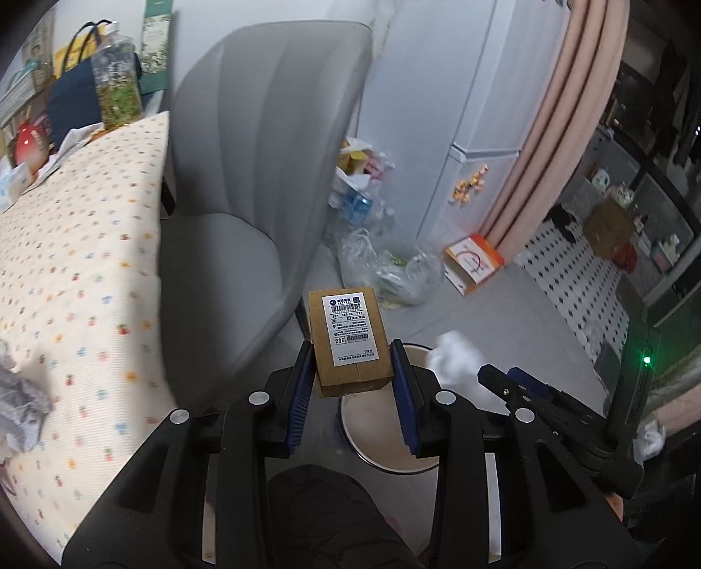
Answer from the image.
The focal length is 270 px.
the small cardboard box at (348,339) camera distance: 4.5 inches
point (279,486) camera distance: 10.9 inches
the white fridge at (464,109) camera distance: 23.6 inches
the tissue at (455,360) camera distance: 36.4 inches
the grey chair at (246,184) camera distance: 21.1 inches
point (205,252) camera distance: 20.6 inches
